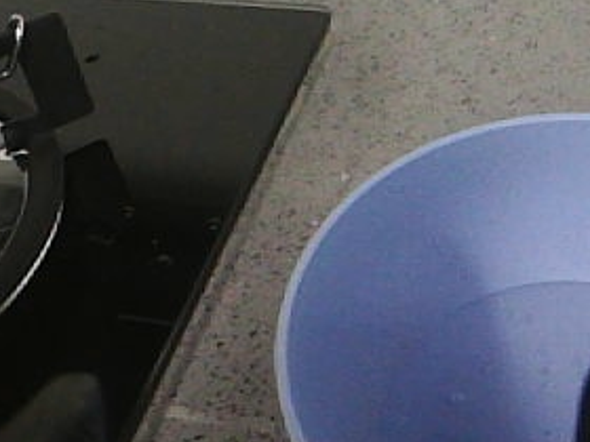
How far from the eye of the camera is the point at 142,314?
358 mm

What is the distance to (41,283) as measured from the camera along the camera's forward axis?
375 millimetres

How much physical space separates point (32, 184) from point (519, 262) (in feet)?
0.628

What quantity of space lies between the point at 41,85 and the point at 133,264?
0.082 m

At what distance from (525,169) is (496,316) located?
0.161ft

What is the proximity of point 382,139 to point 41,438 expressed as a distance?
0.318 m

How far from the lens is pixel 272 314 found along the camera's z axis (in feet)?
1.161

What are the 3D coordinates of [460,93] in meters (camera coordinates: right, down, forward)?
(0.068, -0.052, 0.417)

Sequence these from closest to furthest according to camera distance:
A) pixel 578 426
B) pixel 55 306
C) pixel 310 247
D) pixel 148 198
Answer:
pixel 578 426 < pixel 310 247 < pixel 55 306 < pixel 148 198

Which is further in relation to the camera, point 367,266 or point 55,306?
point 55,306

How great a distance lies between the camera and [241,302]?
1.181 feet

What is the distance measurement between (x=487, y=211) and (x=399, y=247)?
2.9cm

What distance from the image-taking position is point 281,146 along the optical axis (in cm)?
41.2

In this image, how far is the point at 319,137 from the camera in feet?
1.350

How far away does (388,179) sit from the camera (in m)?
0.292

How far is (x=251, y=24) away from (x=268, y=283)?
0.497 ft

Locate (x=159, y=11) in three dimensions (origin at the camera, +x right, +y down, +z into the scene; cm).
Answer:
(-6.4, -9.9, 48.3)

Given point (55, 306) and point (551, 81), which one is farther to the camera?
point (551, 81)

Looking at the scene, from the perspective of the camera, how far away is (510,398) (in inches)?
12.03

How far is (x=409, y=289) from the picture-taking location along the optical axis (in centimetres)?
30.7

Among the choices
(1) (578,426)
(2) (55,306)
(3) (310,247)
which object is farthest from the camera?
(2) (55,306)

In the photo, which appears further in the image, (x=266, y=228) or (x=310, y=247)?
(x=266, y=228)

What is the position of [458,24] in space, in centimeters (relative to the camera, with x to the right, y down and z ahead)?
(7.2, -8.7, 45.0)
